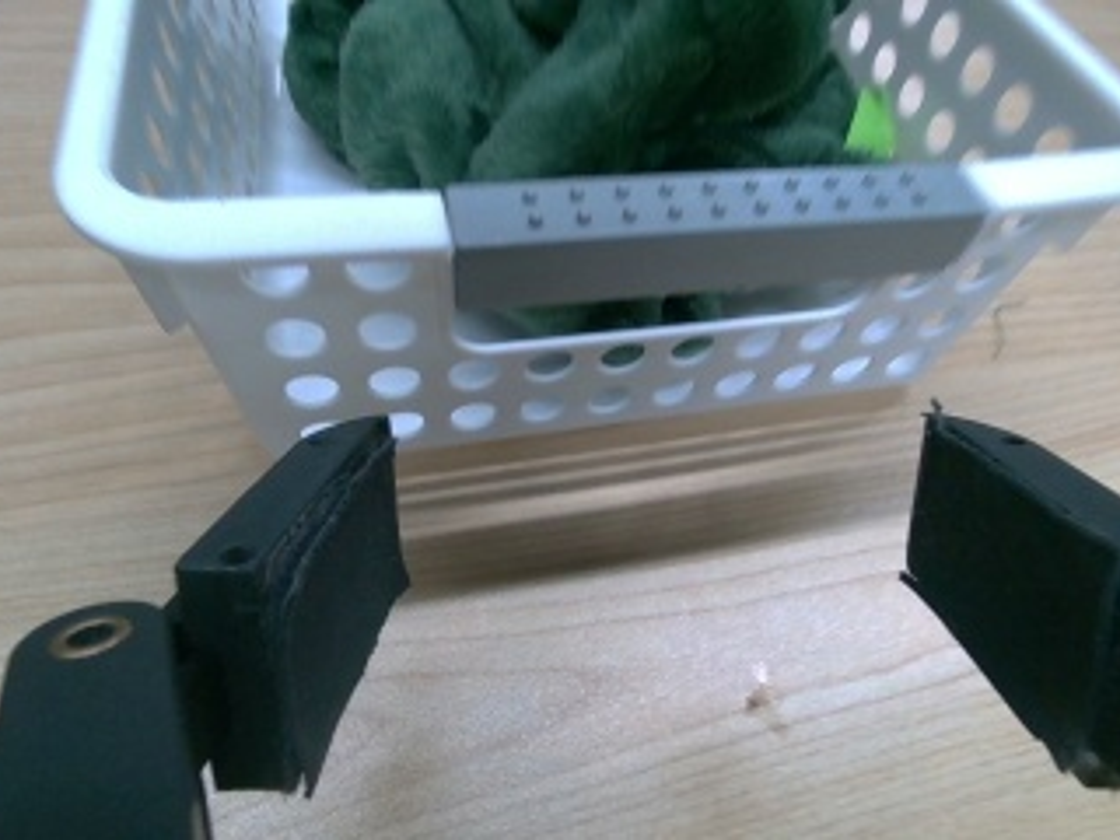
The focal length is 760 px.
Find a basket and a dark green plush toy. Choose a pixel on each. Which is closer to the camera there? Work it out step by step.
Basket: at (337, 285), depth ~ 10.9 cm
Dark green plush toy: at (449, 92), depth ~ 15.4 cm
Depths: 10.9 < 15.4
Closer to the camera: basket
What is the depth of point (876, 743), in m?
0.141
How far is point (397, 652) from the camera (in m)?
0.141
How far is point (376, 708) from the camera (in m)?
0.135
